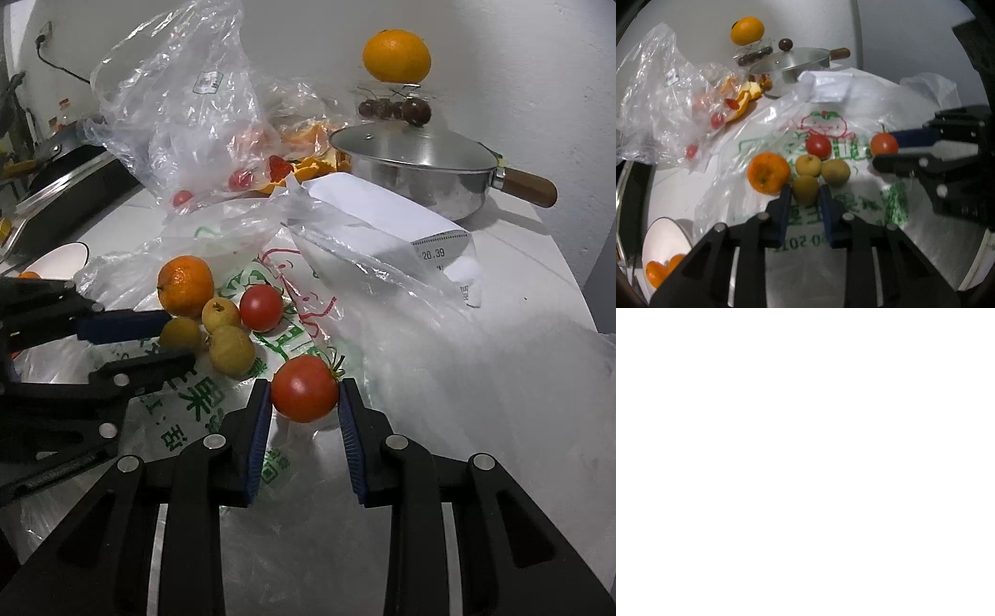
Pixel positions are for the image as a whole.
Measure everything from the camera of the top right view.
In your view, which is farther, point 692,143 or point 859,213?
point 692,143

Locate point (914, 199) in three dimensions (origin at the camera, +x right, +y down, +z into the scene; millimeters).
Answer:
(105, 45, 104)

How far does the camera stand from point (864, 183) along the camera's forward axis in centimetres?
13.0

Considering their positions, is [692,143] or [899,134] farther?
[692,143]

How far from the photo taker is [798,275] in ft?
0.286

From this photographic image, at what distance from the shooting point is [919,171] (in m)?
0.074

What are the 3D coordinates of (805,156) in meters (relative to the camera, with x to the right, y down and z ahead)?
(0.001, 0.003, 0.134)

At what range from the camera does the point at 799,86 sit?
0.133m

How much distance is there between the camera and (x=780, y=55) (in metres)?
0.240

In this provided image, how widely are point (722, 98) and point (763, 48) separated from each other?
8.71 inches

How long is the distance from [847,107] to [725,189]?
0.157 meters

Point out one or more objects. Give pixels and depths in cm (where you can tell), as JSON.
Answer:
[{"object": "printed white plastic bag", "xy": [806, 259], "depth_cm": 9.6}, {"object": "red tomato", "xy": [818, 146], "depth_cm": 14.3}, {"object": "white bowl", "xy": [661, 237]}, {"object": "crumpled clear bag", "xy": [663, 106]}]

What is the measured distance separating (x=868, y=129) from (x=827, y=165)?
62mm

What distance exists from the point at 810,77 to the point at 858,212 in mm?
140

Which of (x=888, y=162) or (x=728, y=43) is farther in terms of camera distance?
(x=728, y=43)

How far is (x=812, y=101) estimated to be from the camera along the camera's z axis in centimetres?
13.9

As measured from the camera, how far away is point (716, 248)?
49mm

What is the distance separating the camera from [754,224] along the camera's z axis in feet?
0.225
